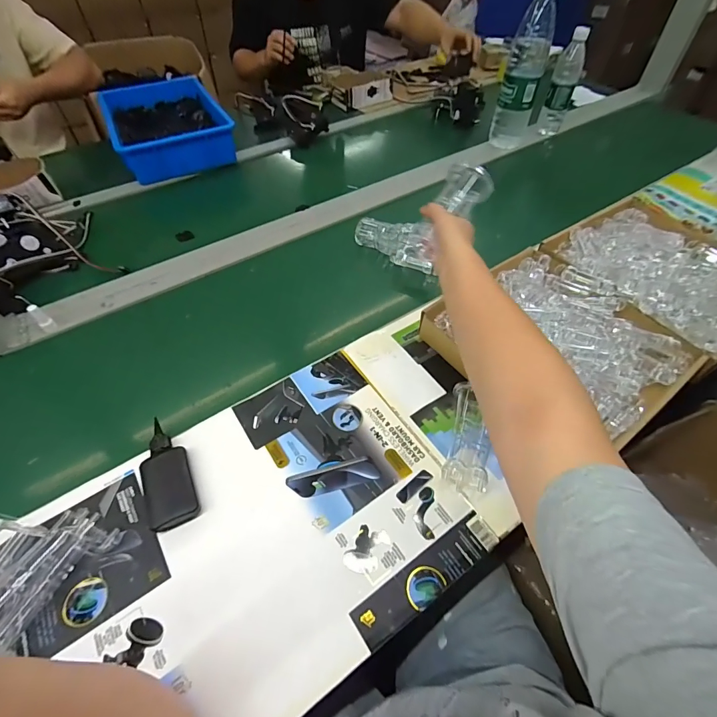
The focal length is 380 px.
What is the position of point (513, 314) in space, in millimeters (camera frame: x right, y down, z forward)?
(145, -41, 356)

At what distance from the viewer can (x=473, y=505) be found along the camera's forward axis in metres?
0.459

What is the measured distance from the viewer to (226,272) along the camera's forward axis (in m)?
0.720

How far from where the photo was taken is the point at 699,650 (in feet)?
0.536

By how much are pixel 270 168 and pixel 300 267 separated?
2.162ft

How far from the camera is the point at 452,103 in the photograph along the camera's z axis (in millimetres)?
1108

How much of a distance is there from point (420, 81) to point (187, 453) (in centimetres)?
147.5

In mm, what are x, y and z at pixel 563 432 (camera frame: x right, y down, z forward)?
(149, 54, 275)

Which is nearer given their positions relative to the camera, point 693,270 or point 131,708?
point 131,708

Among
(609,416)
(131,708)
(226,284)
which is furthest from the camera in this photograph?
(226,284)

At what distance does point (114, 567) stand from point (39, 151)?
4.547 ft

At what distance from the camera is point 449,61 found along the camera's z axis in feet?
3.644

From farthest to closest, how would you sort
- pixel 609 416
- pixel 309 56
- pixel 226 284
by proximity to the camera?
pixel 309 56 → pixel 226 284 → pixel 609 416

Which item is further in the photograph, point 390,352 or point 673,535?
point 390,352

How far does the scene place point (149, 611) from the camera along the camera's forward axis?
39.1 centimetres

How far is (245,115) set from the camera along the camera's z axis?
1192 millimetres

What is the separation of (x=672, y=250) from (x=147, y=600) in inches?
37.03

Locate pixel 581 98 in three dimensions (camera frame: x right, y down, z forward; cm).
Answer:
(75.5, -88.2, 128.4)

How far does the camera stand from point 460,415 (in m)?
0.494

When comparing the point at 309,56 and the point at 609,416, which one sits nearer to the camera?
the point at 609,416

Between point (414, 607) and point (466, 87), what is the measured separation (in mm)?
1264

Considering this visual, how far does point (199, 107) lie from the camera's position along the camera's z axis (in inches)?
43.13

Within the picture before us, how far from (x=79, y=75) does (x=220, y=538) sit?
128.3cm
